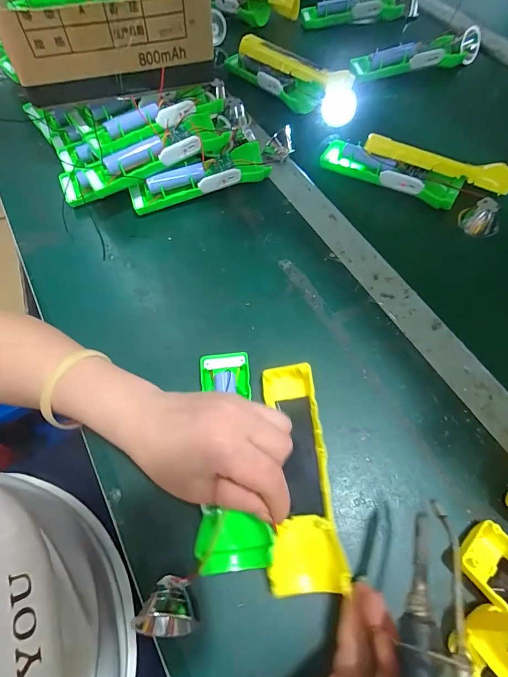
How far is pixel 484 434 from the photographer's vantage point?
29.5 centimetres

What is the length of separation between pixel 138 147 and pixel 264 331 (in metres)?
0.248

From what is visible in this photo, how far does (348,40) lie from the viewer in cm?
64.8

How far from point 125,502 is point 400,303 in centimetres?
31.0

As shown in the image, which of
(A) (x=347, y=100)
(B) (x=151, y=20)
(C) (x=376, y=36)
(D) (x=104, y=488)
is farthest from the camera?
(C) (x=376, y=36)

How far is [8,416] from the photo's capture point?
51.6 centimetres

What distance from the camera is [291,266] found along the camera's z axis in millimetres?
374

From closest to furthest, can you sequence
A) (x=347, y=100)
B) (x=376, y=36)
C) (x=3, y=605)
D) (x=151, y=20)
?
(x=3, y=605) → (x=151, y=20) → (x=347, y=100) → (x=376, y=36)

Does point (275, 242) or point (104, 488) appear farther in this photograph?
point (275, 242)

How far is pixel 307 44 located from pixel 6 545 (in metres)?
0.842

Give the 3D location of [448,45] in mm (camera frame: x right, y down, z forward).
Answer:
(298, -451, 536)

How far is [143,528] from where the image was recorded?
0.892 ft

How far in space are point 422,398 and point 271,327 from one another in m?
0.151

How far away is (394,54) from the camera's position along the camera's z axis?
52.2 centimetres

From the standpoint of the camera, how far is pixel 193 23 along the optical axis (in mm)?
367

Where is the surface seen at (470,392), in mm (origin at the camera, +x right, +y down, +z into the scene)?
(194, 48, 312)

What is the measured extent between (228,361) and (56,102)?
0.352 meters

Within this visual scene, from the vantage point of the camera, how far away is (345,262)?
0.380 m

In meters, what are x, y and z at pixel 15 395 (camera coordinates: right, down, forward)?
(-0.191, 0.045, 0.278)

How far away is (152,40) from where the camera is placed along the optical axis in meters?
0.364

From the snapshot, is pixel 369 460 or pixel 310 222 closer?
pixel 369 460

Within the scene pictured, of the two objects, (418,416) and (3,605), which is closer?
(3,605)

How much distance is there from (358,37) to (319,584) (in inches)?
33.16
